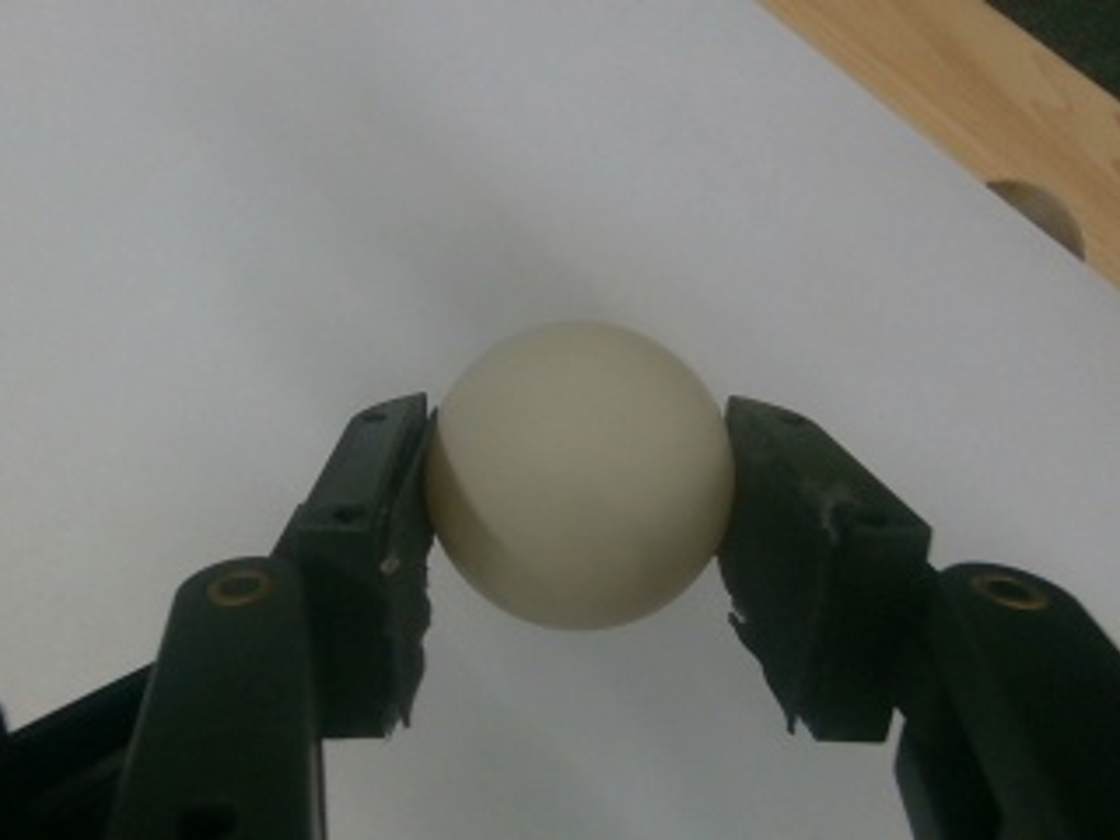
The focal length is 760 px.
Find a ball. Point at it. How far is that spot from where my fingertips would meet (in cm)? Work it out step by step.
Where the fingertips would meet: at (558, 477), depth ≈ 11.2 cm
Ball: at (579, 449), depth ≈ 8.9 cm
Ahead = object depth - fingertip depth = 8.9 - 11.2 = -2.3 cm
Right of the fingertips ≈ 0.1 cm
Down from the fingertips ≈ -0.5 cm
Straight-line distance = sqrt(ahead^2 + right^2 + down^2) = sqrt((-2.3)^2 + 0.1^2 + (-0.5)^2) = 2.4 cm
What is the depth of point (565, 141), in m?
0.253
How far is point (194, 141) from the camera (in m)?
0.239
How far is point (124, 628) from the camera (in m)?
0.201
